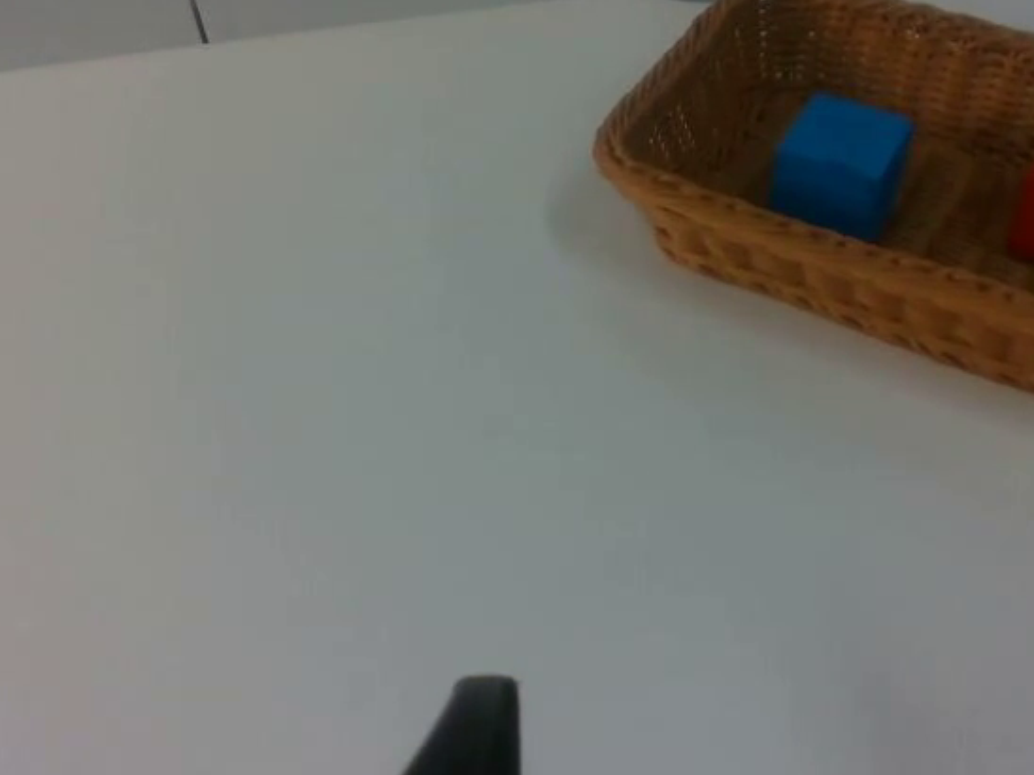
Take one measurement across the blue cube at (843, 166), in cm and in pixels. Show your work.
True size ≈ 5.8 cm
Edge pixels: (780, 148), (898, 182)
Apparent size = √((898 - 780)² + (182 - 148)²) = 123 px
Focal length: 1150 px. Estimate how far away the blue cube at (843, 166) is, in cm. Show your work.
Distance from the camera = focal length × true size / apparent size = 1150 × 5.8 / 123 = 54.2 cm
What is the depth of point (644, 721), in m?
0.421
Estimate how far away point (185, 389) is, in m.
0.534
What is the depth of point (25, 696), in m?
0.437
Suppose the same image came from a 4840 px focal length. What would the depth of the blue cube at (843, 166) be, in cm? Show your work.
Distance from the camera = focal length × true size / apparent size = 4840 × 5.8 / 123 = 228.2 cm
